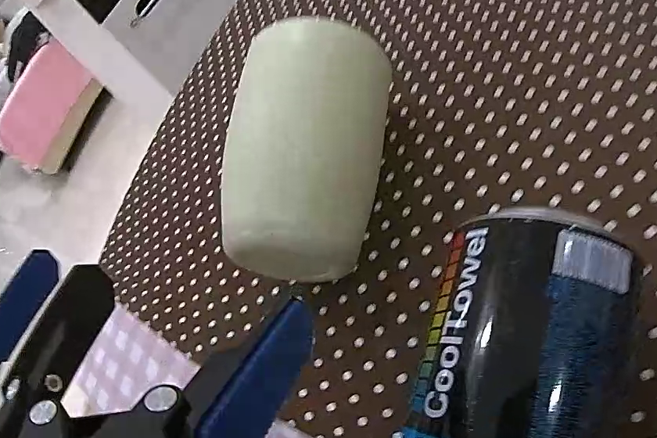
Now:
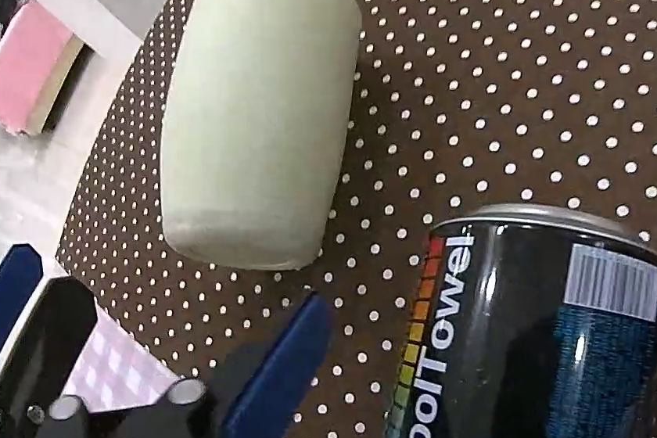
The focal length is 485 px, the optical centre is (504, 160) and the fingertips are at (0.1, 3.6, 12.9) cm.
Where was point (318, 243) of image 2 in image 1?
[355, 260]
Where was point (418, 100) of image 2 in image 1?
[439, 141]
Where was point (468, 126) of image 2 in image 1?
[482, 161]
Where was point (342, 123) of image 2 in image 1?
[377, 158]
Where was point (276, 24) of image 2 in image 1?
[322, 74]
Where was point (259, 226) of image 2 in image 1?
[311, 237]
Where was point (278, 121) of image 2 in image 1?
[326, 153]
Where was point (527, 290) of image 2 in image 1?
[526, 267]
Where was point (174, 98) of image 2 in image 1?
[235, 130]
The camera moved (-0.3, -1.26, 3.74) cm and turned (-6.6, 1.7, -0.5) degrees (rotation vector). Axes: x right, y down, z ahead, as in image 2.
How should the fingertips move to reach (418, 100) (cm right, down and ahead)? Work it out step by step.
Match in image 1: (439, 141)
Lens distortion: small
Without the rotation = (439, 141) rotated by (6.6, -1.7, 0.5) degrees = (424, 84)
Parallax in y = 84 - 100 = -16 px
Pixels from centre = 84 - 160 = -76 px
Depth = (focal length × move down - pixels from centre × move ahead) / parallax = (485 × (-1.26) - (-76) × 3.74) / (-16) = (-611.1 - (-284.24)) / (-16) = -326.86 / (-16) = 20.4 cm
Right of the camera = (x - centre x) × depth / focal length = (418 - 504) × 20.4 / 485 = -3.6 cm
Down from the camera = (y - centre y) × depth / focal length = (100 - 160) × 20.4 / 485 = -2.5 cm
From the fingertips = (right, down, depth) - fingertips = (-3.6, -2.5, 20.4) - (0.1, 3.6, 12.9) = (-3.7, -6.1, 7.5) cm
If I closed now, would that point be between the fingertips? no
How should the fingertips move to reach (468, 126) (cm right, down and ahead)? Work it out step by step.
Match in image 1: (482, 161)
Lens distortion: small
Without the rotation = (482, 161) rotated by (6.6, -1.7, 0.5) degrees = (468, 105)
Parallax in y = 105 - 126 = -21 px
Pixels from centre = 105 - 160 = -55 px
Depth = (focal length × move down - pixels from centre × move ahead) / parallax = (485 × (-1.26) - (-55) × 3.74) / (-21) = (-611.1 - (-205.7)) / (-21) = -405.4 / (-21) = 19.3 cm
Right of the camera = (x - centre x) × depth / focal length = (468 - 504) × 19.3 / 485 = -1.4 cm
Down from the camera = (y - centre y) × depth / focal length = (126 - 160) × 19.3 / 485 = -1.4 cm
From the fingertips = (right, down, depth) - fingertips = (-1.4, -1.4, 19.3) - (0.1, 3.6, 12.9) = (-1.5, -5.0, 6.4) cm
If I closed now, would that point be between the fingertips? no
